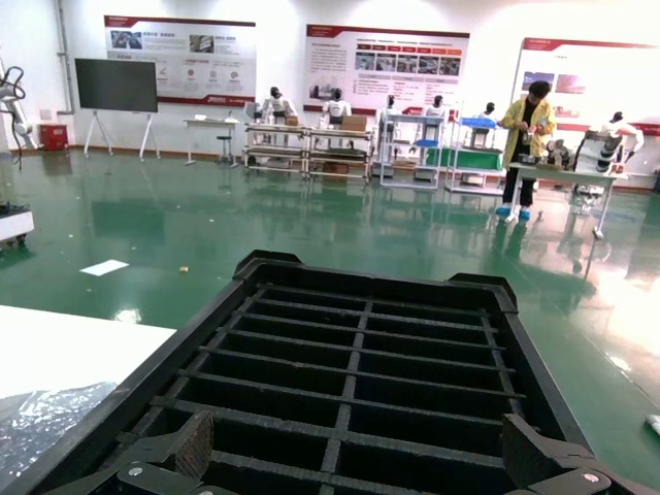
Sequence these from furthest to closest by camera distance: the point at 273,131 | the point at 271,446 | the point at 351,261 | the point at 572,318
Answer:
the point at 273,131 → the point at 351,261 → the point at 572,318 → the point at 271,446

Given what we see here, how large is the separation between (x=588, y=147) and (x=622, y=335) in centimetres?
267.0

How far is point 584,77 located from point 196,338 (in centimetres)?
696.4

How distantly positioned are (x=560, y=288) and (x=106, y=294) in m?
3.025

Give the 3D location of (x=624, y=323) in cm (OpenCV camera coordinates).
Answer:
(179.0, 44.8, 244.8)

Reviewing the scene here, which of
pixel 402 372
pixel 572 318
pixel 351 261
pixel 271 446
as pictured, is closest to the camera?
pixel 271 446

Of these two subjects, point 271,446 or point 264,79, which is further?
point 264,79

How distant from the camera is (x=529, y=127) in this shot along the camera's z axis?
4.297 metres

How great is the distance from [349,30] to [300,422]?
659.3 cm

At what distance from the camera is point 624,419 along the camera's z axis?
5.396 feet

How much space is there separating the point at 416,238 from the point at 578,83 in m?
4.102

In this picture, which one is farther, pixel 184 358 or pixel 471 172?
pixel 471 172

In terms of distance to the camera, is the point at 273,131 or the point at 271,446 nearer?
the point at 271,446

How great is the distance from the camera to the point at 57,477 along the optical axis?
0.241 meters

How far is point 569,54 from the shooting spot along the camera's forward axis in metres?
5.660

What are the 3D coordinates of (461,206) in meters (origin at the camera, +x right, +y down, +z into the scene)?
(1.634, -0.550, 5.106)

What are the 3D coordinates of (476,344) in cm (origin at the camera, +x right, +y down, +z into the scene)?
(15.5, 10.1, 43.1)

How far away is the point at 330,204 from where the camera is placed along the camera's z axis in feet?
15.385

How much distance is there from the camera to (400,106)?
6.191 metres

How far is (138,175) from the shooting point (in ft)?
17.988

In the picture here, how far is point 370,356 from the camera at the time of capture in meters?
0.412

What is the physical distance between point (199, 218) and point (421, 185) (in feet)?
10.940

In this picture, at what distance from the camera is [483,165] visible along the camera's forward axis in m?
5.725
